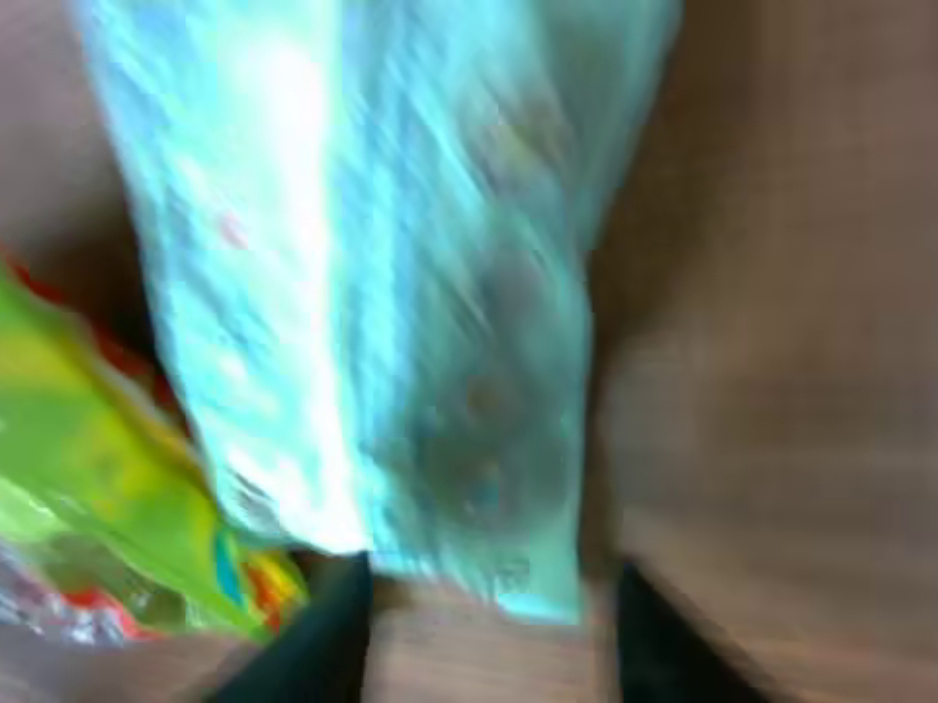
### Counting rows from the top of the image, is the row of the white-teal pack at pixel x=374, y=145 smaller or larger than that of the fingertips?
smaller

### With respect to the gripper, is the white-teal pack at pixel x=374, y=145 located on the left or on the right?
left

